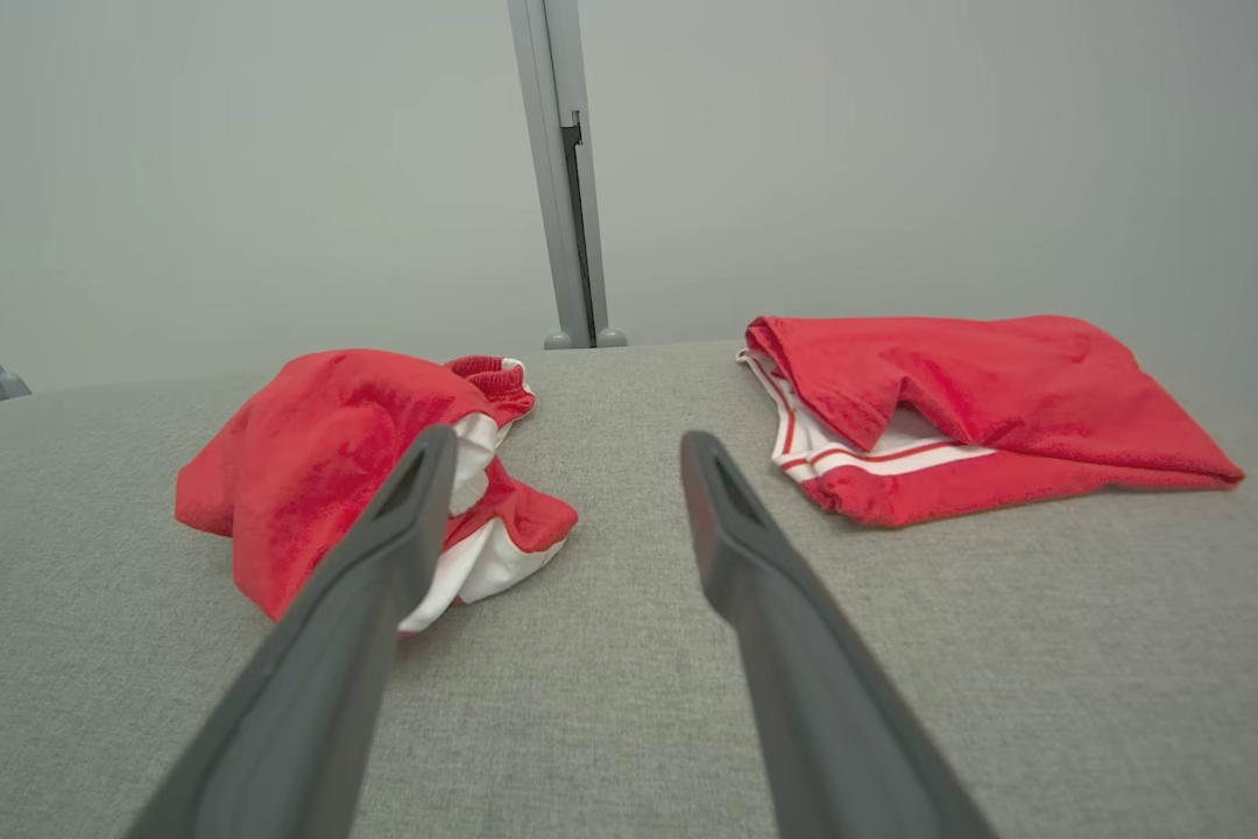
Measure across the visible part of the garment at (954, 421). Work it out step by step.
True span ≈ 19.9 cm
Edge pixels: (781, 422), (1191, 420)
Span in pixels = sqrt((1191 - 781)^2 + (422 - 420)^2) = 410 px
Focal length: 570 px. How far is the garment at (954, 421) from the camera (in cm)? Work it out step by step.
Distance from the camera = focal length * true span / span in pixels = 570 * 19.9 / 410 = 27.7 cm
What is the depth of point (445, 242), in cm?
70.3
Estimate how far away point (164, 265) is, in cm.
78.1
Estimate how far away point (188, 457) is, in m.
0.372
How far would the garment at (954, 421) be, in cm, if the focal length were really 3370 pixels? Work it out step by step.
Distance from the camera = focal length * true span / span in pixels = 3370 * 19.9 / 410 = 163.6 cm
